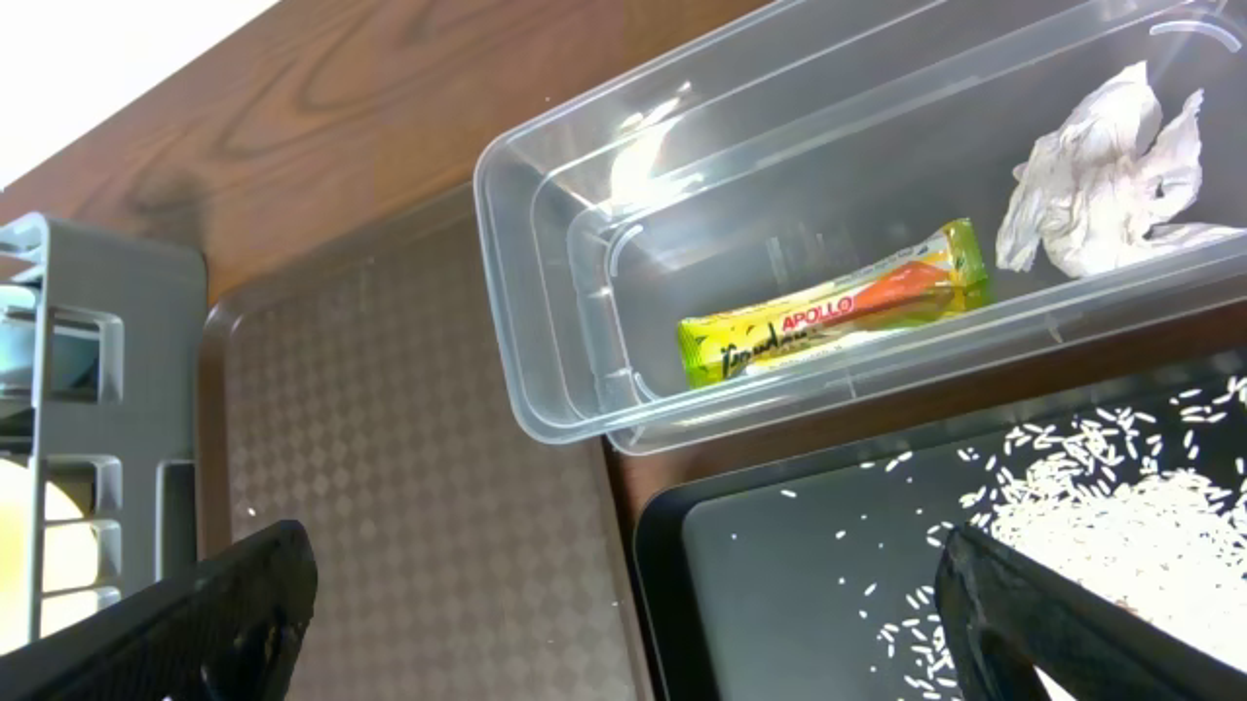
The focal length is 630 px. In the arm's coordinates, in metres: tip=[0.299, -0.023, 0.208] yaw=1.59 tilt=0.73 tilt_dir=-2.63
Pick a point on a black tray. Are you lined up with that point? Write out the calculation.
Black tray: pixel (764, 635)
Spot straight below the gripper: (802, 509)
Gap right in the picture ≈ -0.020 m
Gap up in the picture ≈ -0.057 m
Picture right, in the arm's axes = (cos(yaw), sin(yaw)) = (cos(1.59), sin(1.59)) = (-0.019, 1.000)
Picture up, in the arm's axes = (-sin(yaw), cos(yaw)) = (-1.000, -0.019)
Move = gap right * picture right + gap up * picture up = -0.020 * (-0.019, 1.000) + (-0.057) * (-1.000, -0.019) = (0.057, -0.019) m
Target = tip + move = (0.299, -0.023) + (0.057, -0.019) = (0.356, -0.042) m
Length of the move = sqrt(0.057^2 + (-0.019)^2) = 0.060 m
Lined up (within 0.02 m)? 0.060 >= 0.02, so no
